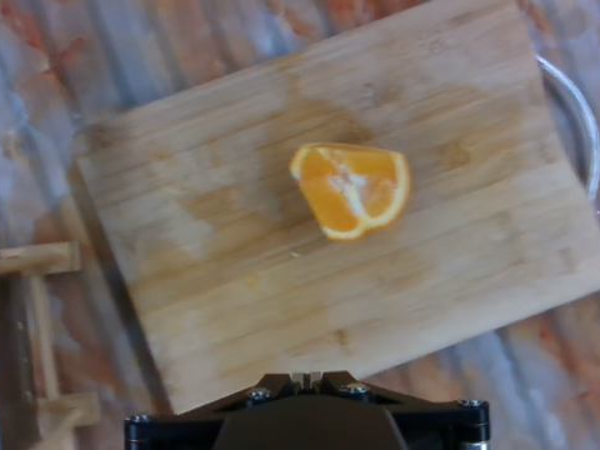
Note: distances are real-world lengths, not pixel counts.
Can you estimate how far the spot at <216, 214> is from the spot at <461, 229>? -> 175 mm
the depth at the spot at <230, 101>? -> 402 mm
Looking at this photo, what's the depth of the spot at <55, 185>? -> 420 mm
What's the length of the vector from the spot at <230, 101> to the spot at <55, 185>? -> 143 mm
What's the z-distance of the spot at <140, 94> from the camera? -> 419 mm
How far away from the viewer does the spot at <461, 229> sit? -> 401 mm
